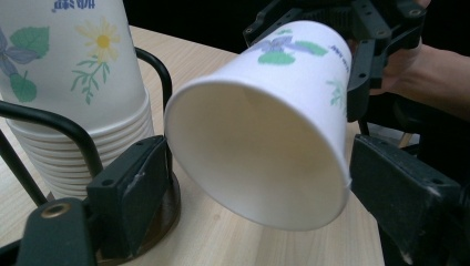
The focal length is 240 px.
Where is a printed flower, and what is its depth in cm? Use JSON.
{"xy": [102, 36], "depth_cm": 10.5}
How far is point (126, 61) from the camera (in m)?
0.121
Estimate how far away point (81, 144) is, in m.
0.106
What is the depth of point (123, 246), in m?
0.066
